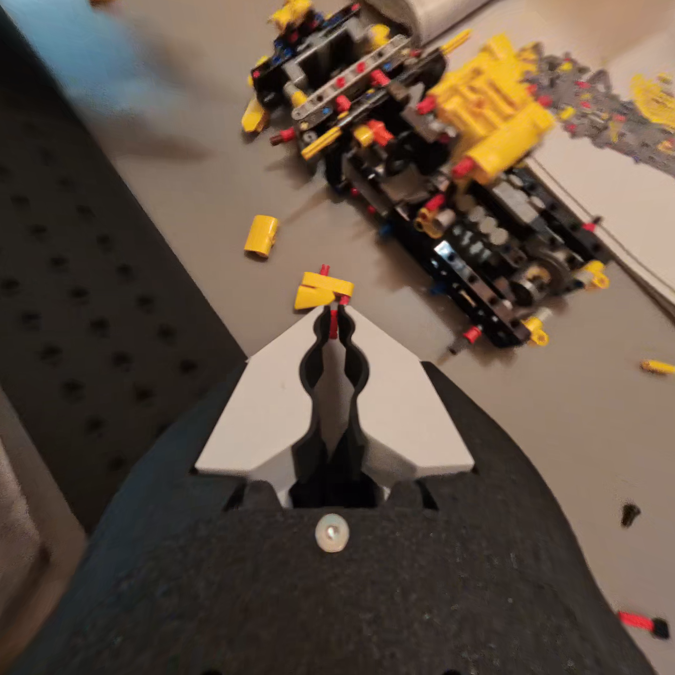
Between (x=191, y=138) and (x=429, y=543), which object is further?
(x=191, y=138)

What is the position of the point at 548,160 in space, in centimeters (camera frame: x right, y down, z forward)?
(14.2, -11.9, 19.0)

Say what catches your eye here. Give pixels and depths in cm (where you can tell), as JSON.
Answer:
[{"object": "small red pin", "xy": [333, 323]}, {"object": "grey bench", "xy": [204, 190], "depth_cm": 18.4}]

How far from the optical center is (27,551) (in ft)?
0.48

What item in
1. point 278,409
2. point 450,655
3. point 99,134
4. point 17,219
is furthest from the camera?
point 99,134

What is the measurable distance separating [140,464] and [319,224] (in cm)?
15.9

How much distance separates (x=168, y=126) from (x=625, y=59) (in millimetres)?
326

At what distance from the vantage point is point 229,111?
19.3 cm

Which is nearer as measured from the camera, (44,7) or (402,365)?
(402,365)

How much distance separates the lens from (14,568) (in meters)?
0.14

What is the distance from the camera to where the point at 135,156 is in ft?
0.61

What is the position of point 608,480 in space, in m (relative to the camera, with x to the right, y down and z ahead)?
(0.156, 0.082, 0.163)

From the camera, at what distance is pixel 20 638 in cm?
14.4

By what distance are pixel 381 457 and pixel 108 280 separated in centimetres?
16.6

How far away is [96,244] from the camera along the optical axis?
15.3cm

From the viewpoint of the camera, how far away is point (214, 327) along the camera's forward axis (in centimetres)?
15.9

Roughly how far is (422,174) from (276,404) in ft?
0.52

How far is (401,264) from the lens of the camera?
0.590 feet
